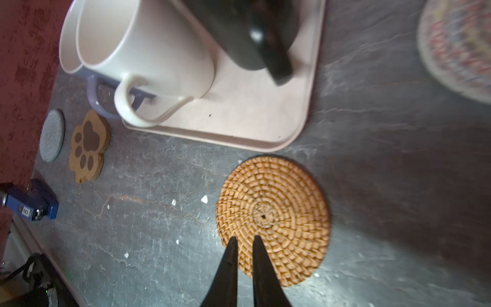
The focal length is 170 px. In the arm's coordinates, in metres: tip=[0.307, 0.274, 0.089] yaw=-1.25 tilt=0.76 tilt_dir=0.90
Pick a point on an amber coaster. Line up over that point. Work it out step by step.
Amber coaster: at (271, 204)
Where the gripper would land: (276, 219)
Gap right in the image ~ -0.003 m
Gap up in the image ~ 0.013 m
Image right, in the arm's axes = (cos(yaw), sin(yaw)) = (cos(-1.25), sin(-1.25)) = (0.315, -0.949)
Image up, in the arm's axes = (-sin(yaw), cos(yaw)) = (0.949, 0.315)
Move = gap right * image right + gap up * image up = -0.003 * (0.315, -0.949) + 0.013 * (0.949, 0.315) = (0.011, 0.007) m
Target = tip + move = (0.307, 0.274) + (0.011, 0.007) = (0.318, 0.281) m
Length of the move = sqrt(0.011**2 + 0.007**2) = 0.013 m
Lined up before moving (within 0.02 m)? 0.013 < 0.02, so yes
